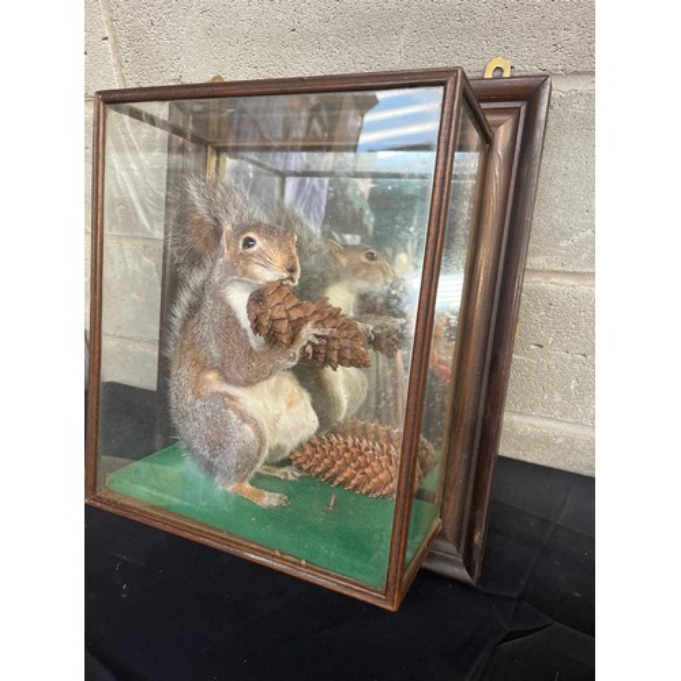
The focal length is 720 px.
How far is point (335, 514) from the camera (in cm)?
55.3
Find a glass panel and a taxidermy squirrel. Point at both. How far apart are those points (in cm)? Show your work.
Glass panel: pixel (226, 341), depth ≈ 56.8 cm
Taxidermy squirrel: pixel (224, 346), depth ≈ 57.0 cm
Gap in the image plane ≈ 0.5 cm
Depth gap = 57.0 - 56.8 = 0.2 cm
Total distance = √(gap in the image plane² + depth gap²) = √(0.5² + 0.2²) = 0.5 cm
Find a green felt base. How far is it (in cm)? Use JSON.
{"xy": [282, 526], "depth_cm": 56.2}
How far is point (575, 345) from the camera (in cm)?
66.4
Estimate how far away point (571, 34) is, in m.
0.591
